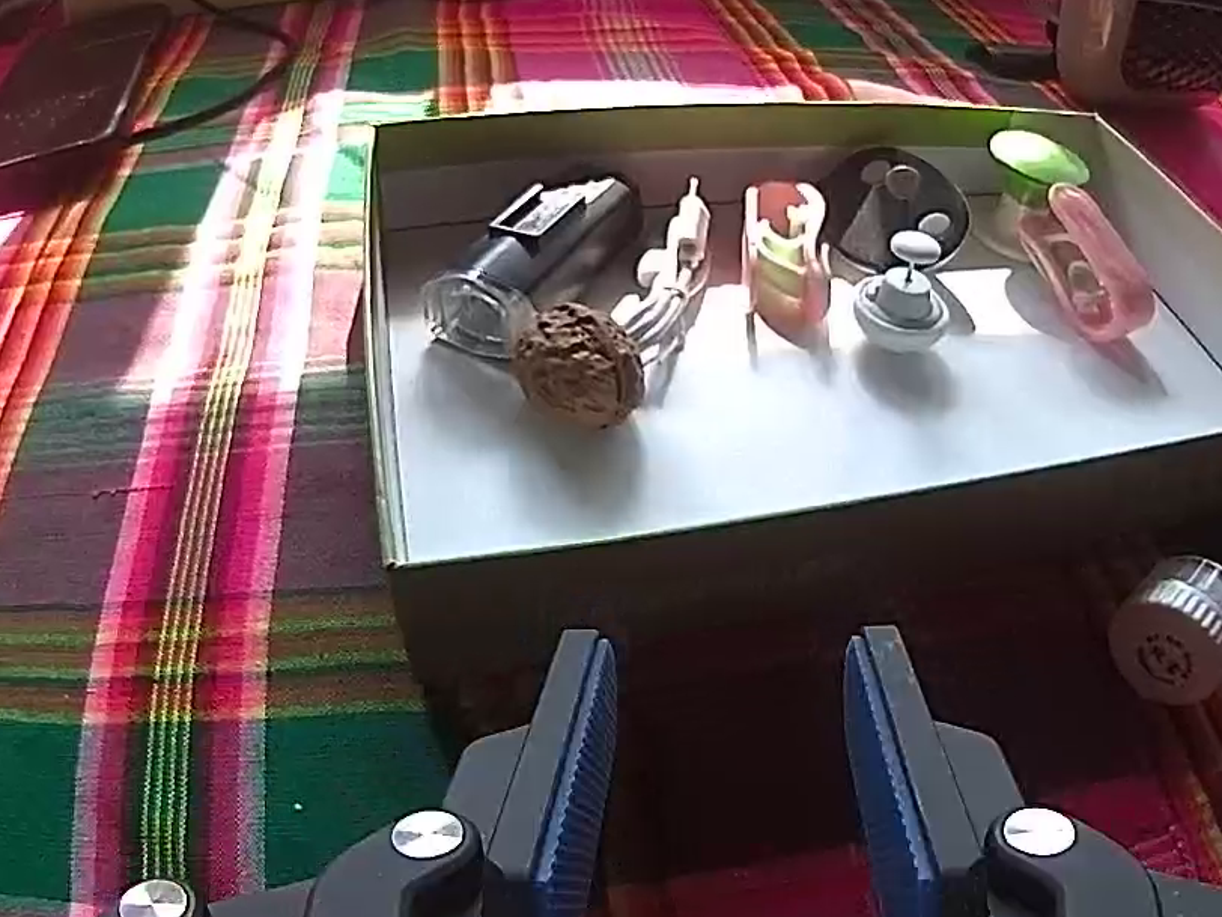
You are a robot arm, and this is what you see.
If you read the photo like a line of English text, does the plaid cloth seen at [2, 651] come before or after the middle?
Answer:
before
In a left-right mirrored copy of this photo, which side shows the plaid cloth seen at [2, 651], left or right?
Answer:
right
